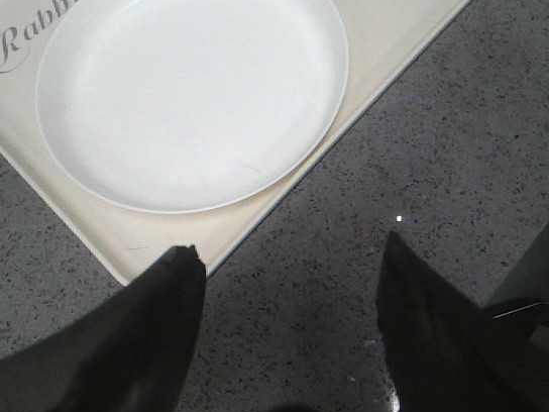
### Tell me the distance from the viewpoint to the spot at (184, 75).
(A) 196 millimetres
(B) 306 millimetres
B

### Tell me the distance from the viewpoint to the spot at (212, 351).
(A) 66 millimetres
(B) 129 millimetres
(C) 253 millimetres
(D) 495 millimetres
C

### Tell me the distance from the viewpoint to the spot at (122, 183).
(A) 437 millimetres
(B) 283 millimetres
B

